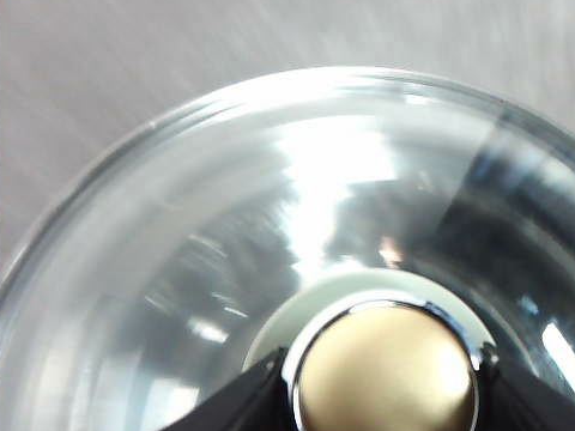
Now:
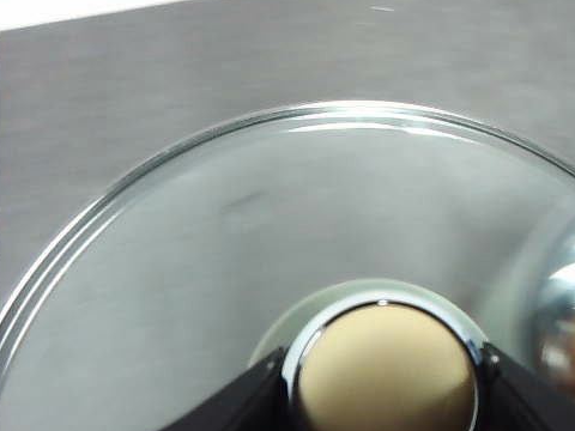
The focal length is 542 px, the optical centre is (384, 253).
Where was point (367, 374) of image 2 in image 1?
moved
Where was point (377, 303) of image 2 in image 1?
moved
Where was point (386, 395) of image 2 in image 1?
moved
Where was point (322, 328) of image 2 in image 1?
moved
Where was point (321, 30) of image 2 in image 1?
out of view
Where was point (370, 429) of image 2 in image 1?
moved
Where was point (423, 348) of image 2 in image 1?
moved
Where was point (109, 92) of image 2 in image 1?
out of view
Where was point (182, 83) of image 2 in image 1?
out of view
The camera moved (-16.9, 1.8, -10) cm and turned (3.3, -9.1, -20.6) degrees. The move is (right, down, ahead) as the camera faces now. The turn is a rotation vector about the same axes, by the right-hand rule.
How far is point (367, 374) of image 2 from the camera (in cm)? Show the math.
Match in image 1: it moved, so can't triangulate
Depth: about 10.6 cm
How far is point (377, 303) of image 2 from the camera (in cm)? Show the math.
Match in image 1: it moved, so can't triangulate
Depth: about 11.2 cm
